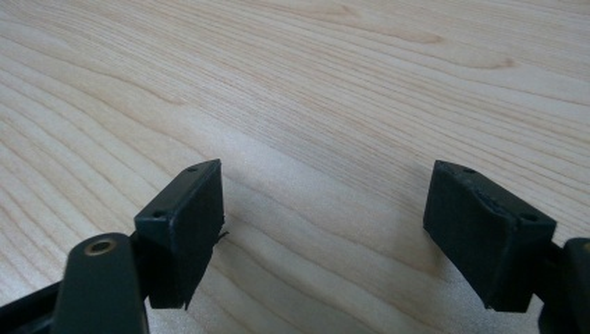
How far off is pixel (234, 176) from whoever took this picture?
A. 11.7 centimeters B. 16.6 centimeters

A

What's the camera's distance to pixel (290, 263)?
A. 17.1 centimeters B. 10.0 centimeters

B

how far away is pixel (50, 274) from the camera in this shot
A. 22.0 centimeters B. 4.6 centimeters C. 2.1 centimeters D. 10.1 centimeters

D

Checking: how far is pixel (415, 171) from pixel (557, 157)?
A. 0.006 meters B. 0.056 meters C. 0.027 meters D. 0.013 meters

B

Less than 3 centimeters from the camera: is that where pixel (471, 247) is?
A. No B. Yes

A

